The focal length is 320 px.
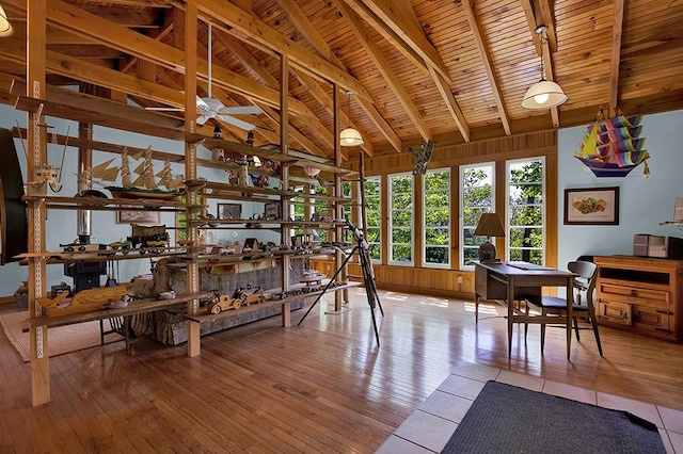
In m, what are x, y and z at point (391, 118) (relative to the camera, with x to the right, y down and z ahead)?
(0.98, -2.14, 6.39)

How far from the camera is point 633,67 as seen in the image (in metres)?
4.20

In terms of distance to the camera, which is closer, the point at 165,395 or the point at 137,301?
the point at 165,395

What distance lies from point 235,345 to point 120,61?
223 inches

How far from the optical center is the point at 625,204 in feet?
14.8

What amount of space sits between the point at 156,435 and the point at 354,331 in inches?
95.5

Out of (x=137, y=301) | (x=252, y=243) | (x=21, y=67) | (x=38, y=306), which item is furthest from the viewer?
(x=21, y=67)

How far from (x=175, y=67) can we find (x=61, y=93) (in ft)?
5.40

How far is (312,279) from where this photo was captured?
188 inches

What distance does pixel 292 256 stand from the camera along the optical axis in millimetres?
4523

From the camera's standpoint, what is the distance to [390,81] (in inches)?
203

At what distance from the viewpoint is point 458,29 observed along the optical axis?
14.2 feet

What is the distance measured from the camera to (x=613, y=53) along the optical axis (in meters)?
3.91

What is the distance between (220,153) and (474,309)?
172 inches

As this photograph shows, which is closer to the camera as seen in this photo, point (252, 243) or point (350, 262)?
point (252, 243)

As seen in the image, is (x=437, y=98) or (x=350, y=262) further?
(x=350, y=262)

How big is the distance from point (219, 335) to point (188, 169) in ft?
6.67

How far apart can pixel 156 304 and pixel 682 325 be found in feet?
18.5

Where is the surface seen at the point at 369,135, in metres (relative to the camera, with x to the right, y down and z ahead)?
(0.62, -2.01, 7.14)

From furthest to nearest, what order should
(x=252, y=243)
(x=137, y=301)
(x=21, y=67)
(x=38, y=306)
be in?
(x=21, y=67) → (x=252, y=243) → (x=137, y=301) → (x=38, y=306)

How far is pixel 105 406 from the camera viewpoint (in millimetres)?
2387

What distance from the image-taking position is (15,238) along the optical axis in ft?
7.79

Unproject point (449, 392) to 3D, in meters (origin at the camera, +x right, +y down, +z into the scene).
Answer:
(0.85, 1.31, 2.54)
